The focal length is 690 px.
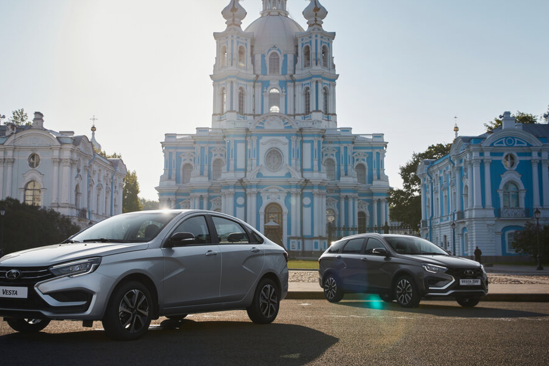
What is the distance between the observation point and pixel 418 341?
8078 mm

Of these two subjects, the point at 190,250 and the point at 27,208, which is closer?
the point at 190,250

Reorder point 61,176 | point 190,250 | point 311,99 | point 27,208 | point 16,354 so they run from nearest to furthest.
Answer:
point 16,354
point 190,250
point 27,208
point 61,176
point 311,99

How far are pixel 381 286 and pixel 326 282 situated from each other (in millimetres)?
1446

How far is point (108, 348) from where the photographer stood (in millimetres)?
7238

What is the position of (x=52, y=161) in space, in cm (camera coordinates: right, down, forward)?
(-1804, -176, 5579)

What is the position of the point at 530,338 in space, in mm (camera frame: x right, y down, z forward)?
(3133, 1904, 8457)

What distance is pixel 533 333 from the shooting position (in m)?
8.97

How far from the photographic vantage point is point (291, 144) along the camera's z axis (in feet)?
209

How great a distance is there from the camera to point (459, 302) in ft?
44.8

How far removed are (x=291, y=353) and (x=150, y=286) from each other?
2.06 metres

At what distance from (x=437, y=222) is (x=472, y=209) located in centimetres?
1130

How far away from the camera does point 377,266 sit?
13.7 metres

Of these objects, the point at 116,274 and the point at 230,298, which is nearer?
the point at 116,274

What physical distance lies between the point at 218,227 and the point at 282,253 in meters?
1.53

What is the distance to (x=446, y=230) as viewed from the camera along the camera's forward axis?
58139 millimetres

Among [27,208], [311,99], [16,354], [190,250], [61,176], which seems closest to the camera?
[16,354]

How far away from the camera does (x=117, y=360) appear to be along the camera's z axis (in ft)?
21.2

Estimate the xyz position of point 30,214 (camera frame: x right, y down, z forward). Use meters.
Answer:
(-15.53, 2.04, 43.75)

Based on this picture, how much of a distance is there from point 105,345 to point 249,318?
3438mm

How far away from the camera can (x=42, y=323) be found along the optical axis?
860cm

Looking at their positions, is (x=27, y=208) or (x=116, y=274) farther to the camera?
(x=27, y=208)

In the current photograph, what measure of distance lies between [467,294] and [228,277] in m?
5.57
